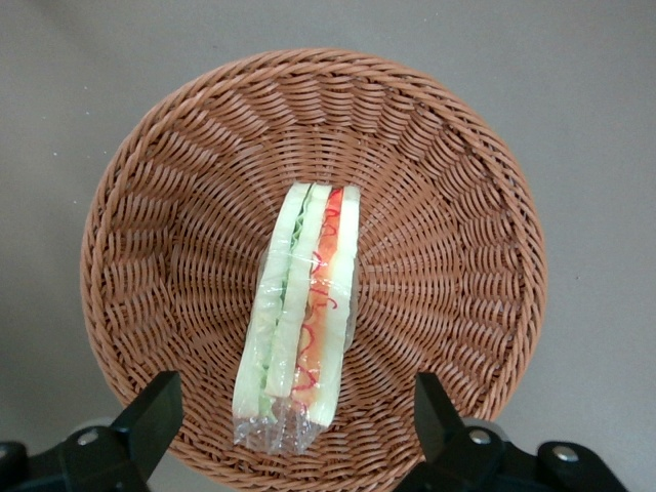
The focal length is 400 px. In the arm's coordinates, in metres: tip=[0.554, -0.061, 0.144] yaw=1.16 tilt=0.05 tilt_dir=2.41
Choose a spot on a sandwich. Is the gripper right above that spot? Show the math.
Sandwich: pixel (302, 313)
Where the gripper would land: (304, 349)
Offset right in the picture: about -0.002 m
Offset up in the picture: about 0.014 m
Picture right, in the arm's axes = (cos(yaw), sin(yaw)) = (cos(1.16), sin(1.16)) = (0.399, 0.917)
Picture up, in the arm's axes = (-sin(yaw), cos(yaw)) = (-0.917, 0.399)
Move = offset right * picture right + offset up * picture up = -0.002 * (0.399, 0.917) + 0.014 * (-0.917, 0.399) = (-0.014, 0.004) m
New position = tip + move = (0.554, -0.061) + (-0.014, 0.004) = (0.540, -0.057) m
Length of the move = sqrt((-0.014)^2 + 0.004^2) = 0.015 m
Lined up (within 0.02 m)? 0.015 < 0.02, so yes
